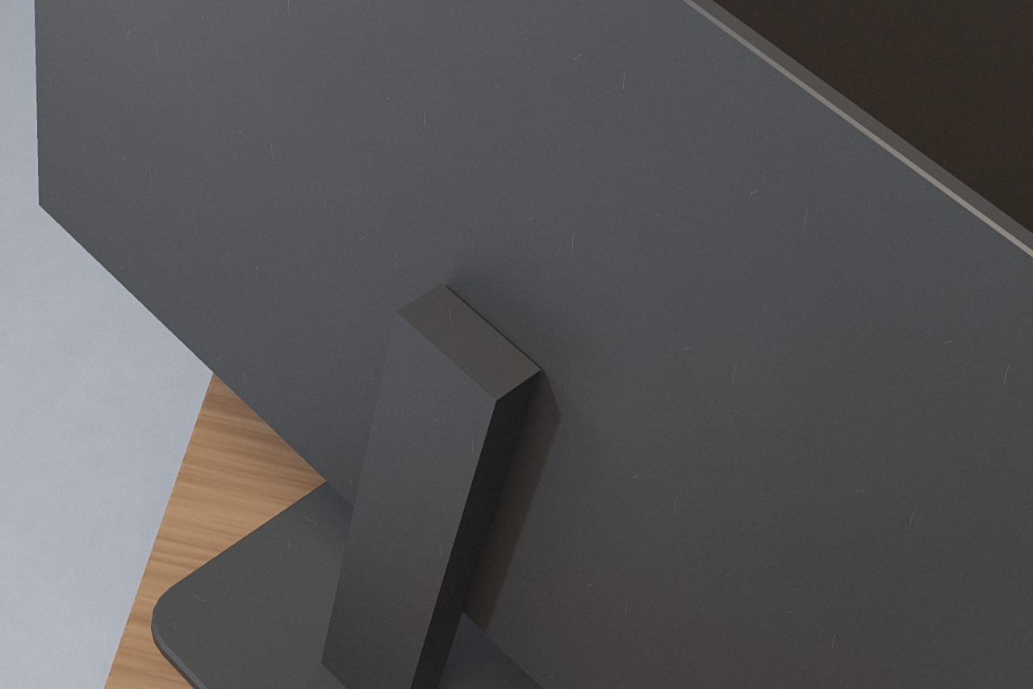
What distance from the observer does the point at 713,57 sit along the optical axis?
1.703 feet

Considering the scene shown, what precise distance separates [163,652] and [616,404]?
1.087 ft

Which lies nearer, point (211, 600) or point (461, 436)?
point (461, 436)

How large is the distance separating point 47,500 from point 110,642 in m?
0.196

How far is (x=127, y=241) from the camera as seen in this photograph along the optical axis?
0.849 meters

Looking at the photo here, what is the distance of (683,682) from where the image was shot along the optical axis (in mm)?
690

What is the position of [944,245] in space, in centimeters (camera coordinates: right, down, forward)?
(12.3, -2.8, 49.1)

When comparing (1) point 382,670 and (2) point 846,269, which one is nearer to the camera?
(2) point 846,269

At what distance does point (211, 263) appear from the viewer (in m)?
0.799

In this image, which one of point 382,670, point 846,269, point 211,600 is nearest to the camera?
point 846,269

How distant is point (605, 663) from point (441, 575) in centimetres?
7.9

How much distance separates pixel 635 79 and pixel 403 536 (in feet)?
0.885

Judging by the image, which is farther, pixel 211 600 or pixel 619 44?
pixel 211 600

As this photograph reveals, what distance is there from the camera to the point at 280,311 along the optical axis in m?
0.775

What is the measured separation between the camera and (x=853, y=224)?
51.2 cm

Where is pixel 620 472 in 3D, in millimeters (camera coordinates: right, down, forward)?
(40, 49, 652)

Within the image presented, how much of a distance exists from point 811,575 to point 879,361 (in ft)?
0.344

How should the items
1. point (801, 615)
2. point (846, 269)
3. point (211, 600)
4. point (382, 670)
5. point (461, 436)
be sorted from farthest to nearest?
1. point (211, 600)
2. point (382, 670)
3. point (461, 436)
4. point (801, 615)
5. point (846, 269)

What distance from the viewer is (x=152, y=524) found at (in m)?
1.908

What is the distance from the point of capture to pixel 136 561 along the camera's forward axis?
1873 millimetres

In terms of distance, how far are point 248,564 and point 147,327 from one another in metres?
1.247

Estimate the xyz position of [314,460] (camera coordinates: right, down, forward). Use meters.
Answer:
(-0.097, 0.056, 0.820)

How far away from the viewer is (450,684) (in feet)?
2.841
